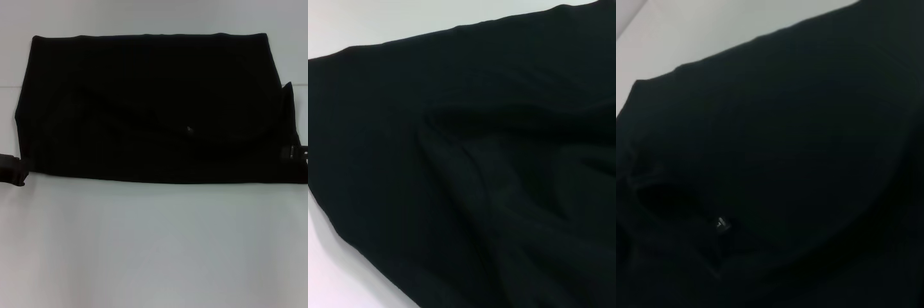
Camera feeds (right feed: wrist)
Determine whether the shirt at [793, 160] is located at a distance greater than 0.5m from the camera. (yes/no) No.
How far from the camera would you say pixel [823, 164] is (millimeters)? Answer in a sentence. From where the picture was taken, pixel [823, 164] is about 337mm away.
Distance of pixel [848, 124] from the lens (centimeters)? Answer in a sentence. Pixel [848, 124] has a depth from the camera of 35.3cm.
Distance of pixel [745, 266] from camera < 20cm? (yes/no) No.
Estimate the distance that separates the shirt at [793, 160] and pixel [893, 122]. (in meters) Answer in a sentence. The estimated distance from pixel [893, 122] to the shirt at [793, 160] is 0.096m.
